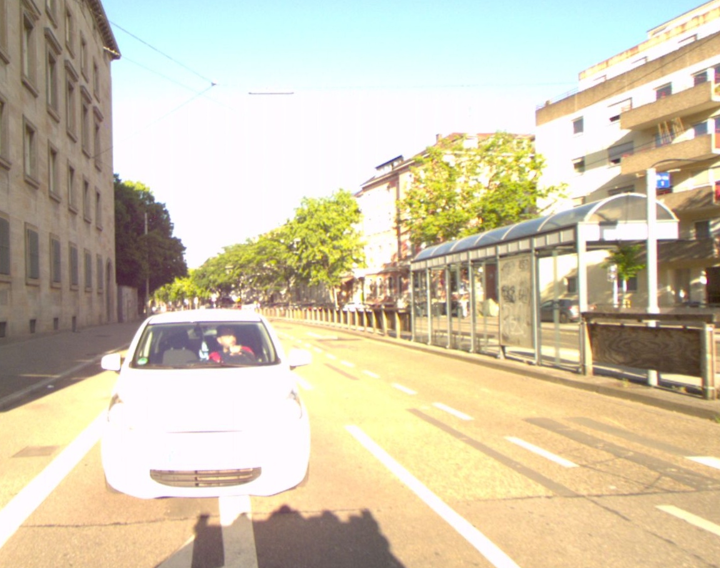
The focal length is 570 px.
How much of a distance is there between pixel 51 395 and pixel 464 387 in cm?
767

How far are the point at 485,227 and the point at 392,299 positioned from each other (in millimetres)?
20209

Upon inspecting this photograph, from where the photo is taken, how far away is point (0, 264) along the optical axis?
16.9 metres

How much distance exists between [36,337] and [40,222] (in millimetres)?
4867

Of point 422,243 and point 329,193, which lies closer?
point 422,243

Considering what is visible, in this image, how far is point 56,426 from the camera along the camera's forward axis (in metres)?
7.21

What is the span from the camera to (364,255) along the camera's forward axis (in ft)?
220

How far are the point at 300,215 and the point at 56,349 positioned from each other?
52.1m

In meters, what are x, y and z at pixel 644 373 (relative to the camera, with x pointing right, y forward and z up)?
(3.85, 9.43, -1.31)

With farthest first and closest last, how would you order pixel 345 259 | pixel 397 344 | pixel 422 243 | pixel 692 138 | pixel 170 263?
pixel 345 259, pixel 170 263, pixel 422 243, pixel 692 138, pixel 397 344

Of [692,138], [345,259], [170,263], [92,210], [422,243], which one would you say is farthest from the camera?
[345,259]

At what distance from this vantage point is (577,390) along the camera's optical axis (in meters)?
10.0

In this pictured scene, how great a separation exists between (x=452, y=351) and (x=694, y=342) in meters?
7.75

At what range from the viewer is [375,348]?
1867 centimetres

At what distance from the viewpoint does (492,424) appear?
7.87 metres

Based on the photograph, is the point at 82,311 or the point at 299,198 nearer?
the point at 82,311

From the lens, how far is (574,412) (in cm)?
888

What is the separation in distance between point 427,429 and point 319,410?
6.24 ft

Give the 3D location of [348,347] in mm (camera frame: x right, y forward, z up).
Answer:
(-586, 19360, -2119)

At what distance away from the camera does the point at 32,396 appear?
9.24m

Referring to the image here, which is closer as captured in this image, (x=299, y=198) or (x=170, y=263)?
(x=170, y=263)

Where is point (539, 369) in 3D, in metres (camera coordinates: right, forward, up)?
(3.18, 12.03, -1.65)

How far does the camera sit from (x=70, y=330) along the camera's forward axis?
25483 mm
